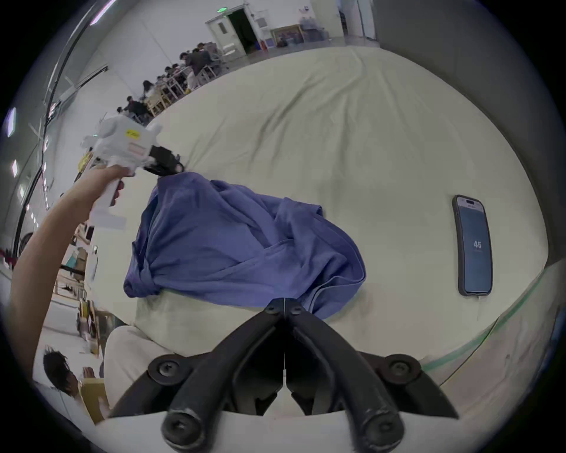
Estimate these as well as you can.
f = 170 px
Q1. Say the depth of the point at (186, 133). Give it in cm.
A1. 48.4

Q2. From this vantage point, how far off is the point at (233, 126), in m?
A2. 0.389

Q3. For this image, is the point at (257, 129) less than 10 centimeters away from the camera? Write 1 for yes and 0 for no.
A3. 0

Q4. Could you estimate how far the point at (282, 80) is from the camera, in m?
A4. 0.456

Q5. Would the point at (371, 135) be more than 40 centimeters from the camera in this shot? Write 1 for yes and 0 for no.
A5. 0

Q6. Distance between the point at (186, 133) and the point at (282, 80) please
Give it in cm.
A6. 40.1

